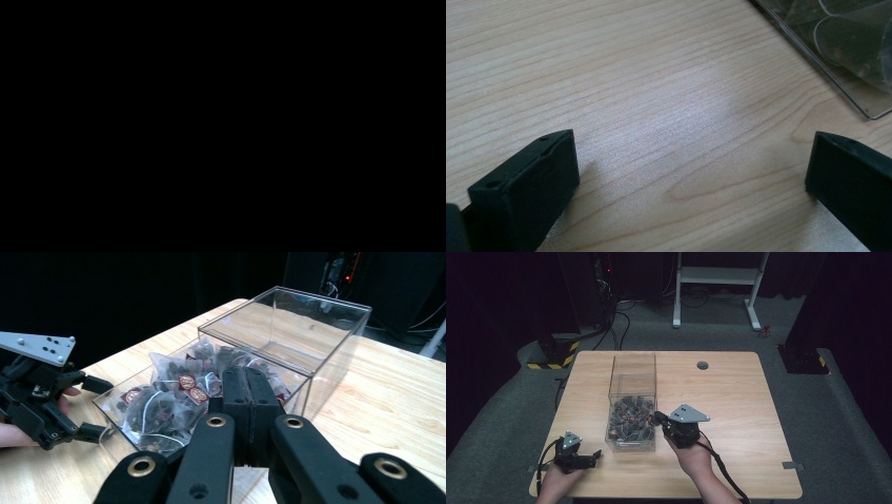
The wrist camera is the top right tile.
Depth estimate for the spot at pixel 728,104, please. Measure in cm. 11.5 centimetres
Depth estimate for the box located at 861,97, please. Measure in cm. 11.6 centimetres
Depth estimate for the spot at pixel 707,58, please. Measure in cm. 12.7 centimetres
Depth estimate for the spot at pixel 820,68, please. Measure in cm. 12.5 centimetres
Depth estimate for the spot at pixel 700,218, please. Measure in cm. 9.3 centimetres
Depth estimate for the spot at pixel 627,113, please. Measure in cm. 11.3 centimetres
